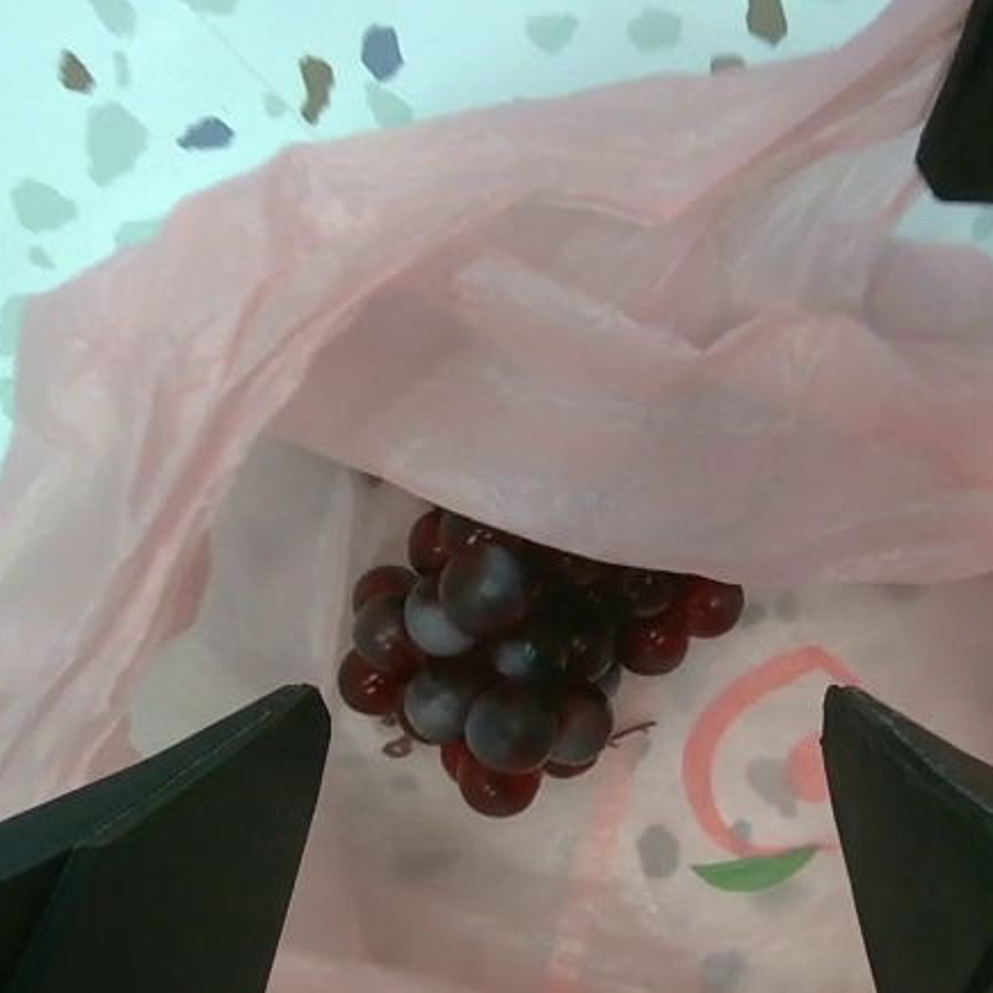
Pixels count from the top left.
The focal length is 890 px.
To bring the tool in line with the dark red round fruit at [384, 580], nudge it left.
Straight-line range from the fingertips to the plastic bag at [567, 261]: 0.09 meters.
The estimated depth of the dark red round fruit at [384, 580] from the camera is 0.23 meters.
